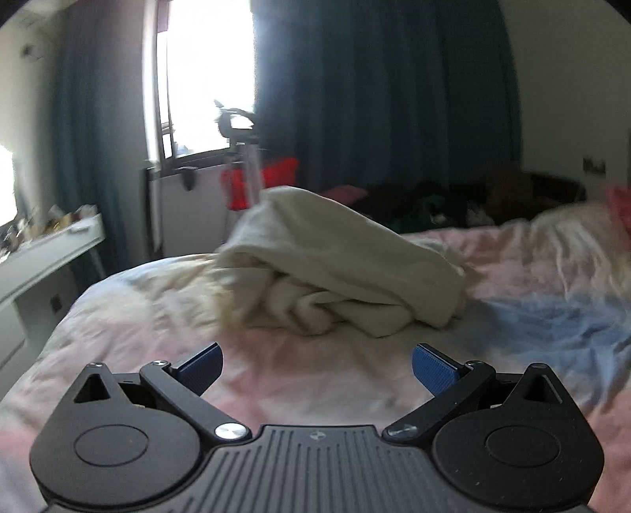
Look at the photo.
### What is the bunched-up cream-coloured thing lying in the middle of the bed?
A blanket

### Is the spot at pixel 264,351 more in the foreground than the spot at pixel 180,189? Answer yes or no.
Yes

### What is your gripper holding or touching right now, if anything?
Your gripper isn't holding anything; its jaws are open and empty.

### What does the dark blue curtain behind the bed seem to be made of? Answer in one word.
Fabric

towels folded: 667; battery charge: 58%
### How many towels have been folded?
667 towels

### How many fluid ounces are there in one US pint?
16 fluid ounces

